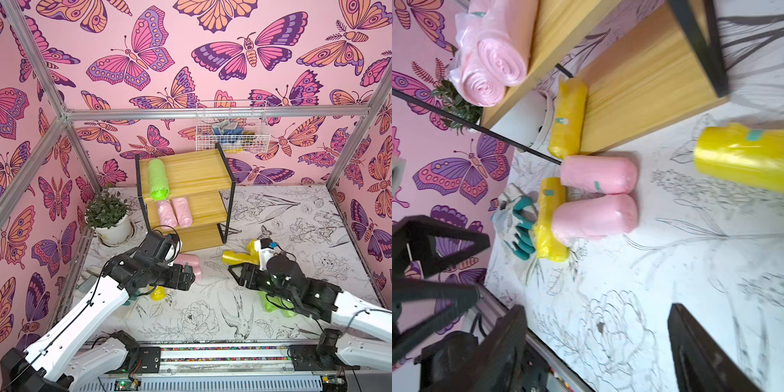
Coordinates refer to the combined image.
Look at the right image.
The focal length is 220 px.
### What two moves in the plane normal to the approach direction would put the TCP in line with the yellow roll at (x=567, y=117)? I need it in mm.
53 to the left, 23 up

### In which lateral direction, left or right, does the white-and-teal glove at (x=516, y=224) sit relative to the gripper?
left

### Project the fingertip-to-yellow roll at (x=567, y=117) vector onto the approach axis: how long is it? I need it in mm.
346

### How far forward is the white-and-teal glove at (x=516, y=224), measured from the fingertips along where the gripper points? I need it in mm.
346

